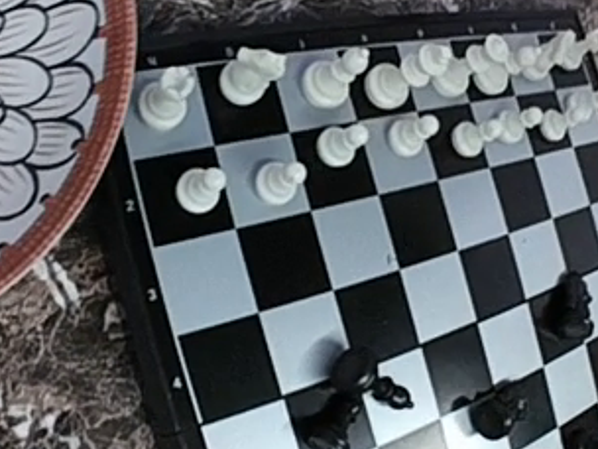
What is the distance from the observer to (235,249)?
9.66 inches

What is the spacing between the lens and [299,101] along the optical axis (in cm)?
26.6

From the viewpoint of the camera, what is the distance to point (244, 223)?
24.9cm

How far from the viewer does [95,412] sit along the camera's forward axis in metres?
0.231

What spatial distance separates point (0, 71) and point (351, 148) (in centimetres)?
13.8

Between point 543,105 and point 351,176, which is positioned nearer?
point 351,176

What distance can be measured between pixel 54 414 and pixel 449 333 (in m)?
0.160

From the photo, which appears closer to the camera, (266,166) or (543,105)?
(266,166)

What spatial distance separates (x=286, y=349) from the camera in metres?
0.247

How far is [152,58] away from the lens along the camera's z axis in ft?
0.800

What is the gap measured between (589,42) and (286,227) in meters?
0.192

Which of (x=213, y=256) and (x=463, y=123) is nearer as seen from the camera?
(x=213, y=256)

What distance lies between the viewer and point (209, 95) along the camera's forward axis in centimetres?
25.1

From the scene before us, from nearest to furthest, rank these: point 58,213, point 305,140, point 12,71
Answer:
point 58,213 → point 12,71 → point 305,140

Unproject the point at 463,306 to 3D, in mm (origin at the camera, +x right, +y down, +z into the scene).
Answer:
(70, 35, 283)

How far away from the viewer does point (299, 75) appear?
0.268m

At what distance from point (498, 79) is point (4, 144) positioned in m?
0.218

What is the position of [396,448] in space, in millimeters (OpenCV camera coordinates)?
(38, 89, 259)

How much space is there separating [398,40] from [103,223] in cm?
15.2

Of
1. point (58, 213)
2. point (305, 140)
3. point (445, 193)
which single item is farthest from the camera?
point (445, 193)

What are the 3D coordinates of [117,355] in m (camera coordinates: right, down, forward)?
(-0.066, 0.048, 0.237)

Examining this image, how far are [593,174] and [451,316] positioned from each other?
124 mm

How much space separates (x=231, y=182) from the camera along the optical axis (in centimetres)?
24.9
